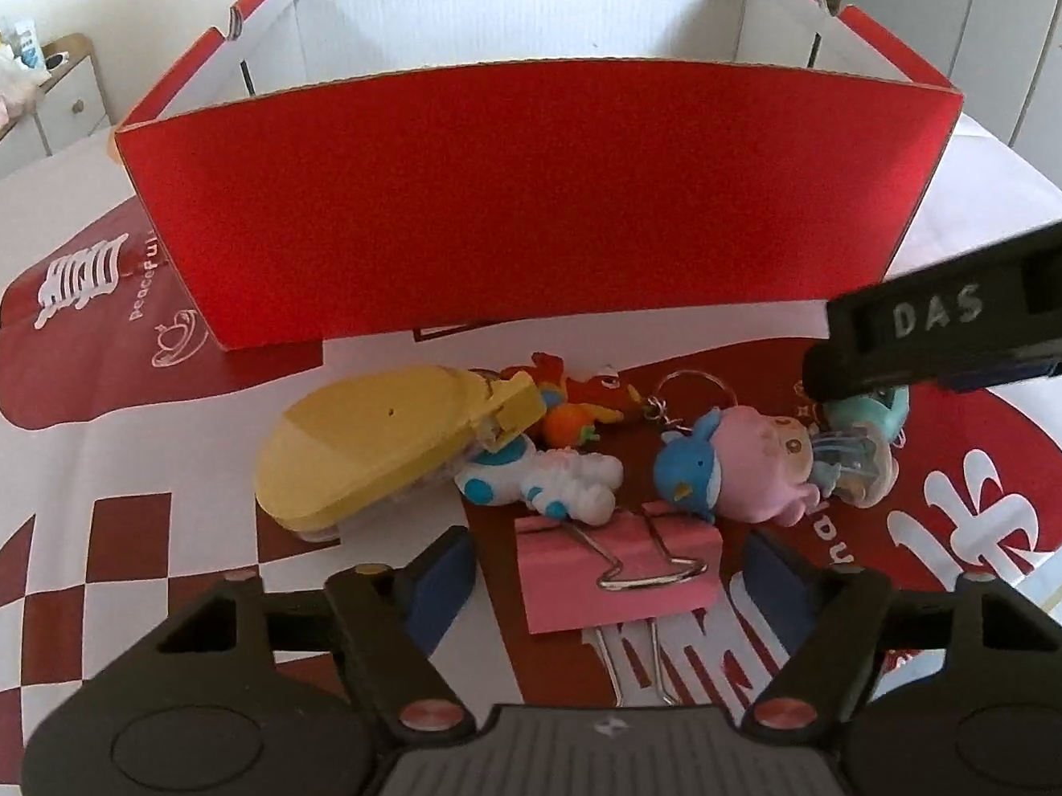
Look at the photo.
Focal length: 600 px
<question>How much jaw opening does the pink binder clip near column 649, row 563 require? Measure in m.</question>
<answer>To fit around the pink binder clip near column 649, row 563, the fingers should spread 0.028 meters.</answer>
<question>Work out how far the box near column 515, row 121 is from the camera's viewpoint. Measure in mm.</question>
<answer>Measured from the camera, the box near column 515, row 121 is 151 millimeters away.</answer>
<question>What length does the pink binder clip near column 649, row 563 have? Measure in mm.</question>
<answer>At full length, the pink binder clip near column 649, row 563 measures close to 50 millimeters.</answer>
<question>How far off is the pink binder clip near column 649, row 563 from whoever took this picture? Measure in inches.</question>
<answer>In this image, the depth of the pink binder clip near column 649, row 563 is roughly 5.7 inches.</answer>
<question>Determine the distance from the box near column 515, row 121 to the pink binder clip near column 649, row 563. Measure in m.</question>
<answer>From the box near column 515, row 121 to the pink binder clip near column 649, row 563 it is 0.121 meters.</answer>
